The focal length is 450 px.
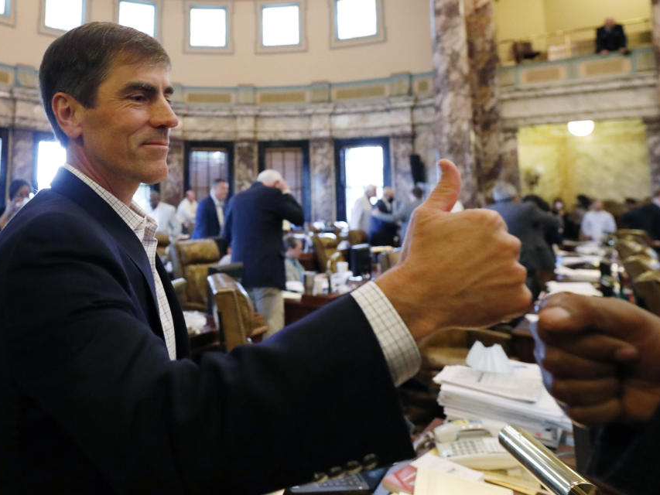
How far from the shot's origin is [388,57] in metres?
12.4

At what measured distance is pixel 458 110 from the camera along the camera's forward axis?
963 centimetres

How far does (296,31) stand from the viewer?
1302cm

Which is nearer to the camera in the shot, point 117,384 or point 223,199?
point 117,384

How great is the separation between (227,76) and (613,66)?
9.87 m

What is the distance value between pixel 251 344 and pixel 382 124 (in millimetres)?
12118

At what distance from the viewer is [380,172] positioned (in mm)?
12418

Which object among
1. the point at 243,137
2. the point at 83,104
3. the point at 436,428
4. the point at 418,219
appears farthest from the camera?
the point at 243,137

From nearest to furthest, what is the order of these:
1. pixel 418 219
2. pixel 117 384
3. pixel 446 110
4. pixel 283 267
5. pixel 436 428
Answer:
pixel 117 384, pixel 418 219, pixel 436 428, pixel 283 267, pixel 446 110

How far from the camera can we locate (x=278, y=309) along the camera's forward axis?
410cm

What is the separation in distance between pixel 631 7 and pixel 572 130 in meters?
6.32

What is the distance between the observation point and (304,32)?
1294cm

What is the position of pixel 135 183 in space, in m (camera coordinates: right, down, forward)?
(-0.47, -0.15, 1.07)

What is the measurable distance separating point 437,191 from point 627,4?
1681 centimetres

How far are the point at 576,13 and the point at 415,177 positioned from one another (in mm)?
7798

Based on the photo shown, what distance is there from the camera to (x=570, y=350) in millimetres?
602

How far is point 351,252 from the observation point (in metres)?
4.23

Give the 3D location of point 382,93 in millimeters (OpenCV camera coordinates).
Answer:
(1451, -4229, 12261)

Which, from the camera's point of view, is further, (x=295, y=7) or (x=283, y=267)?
(x=295, y=7)

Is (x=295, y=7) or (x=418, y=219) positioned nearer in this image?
(x=418, y=219)

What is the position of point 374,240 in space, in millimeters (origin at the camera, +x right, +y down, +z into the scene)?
(791, -115, 7833)

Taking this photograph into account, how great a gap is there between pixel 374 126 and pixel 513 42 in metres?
3.96

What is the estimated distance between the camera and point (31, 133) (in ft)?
34.8
